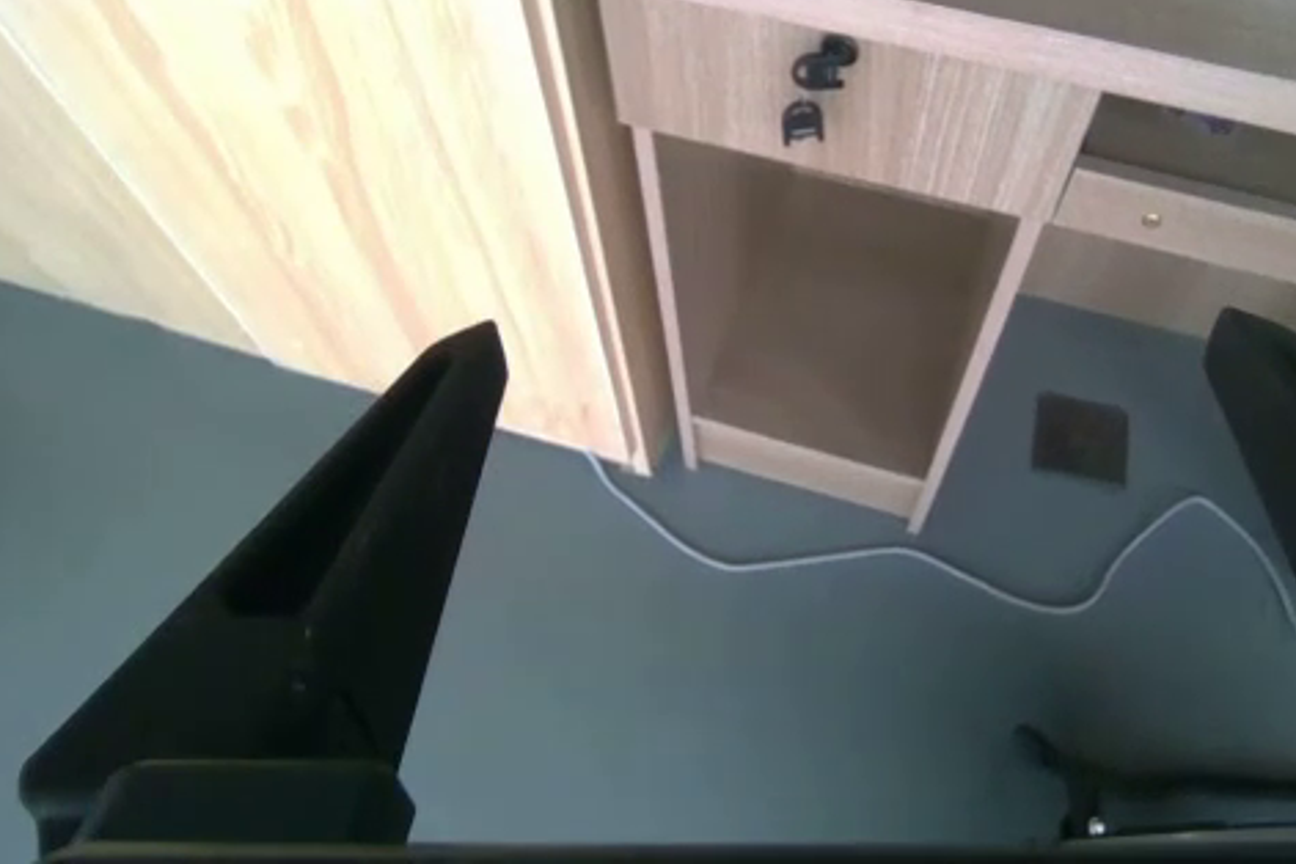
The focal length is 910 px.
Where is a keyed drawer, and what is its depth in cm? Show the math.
Position in the image: (947, 130)
Edge pixels: (608, 52), (1072, 157)
Size in the image = sqrt((1072 - 608)^2 + (157 - 52)^2) = 476 px
True size: about 29.7 cm
Depth = focal length * true size / size in the image = 910 * 29.7 / 476 = 56.8 cm
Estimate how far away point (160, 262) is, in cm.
97.3
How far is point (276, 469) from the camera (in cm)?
114.5
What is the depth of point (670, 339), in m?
0.89
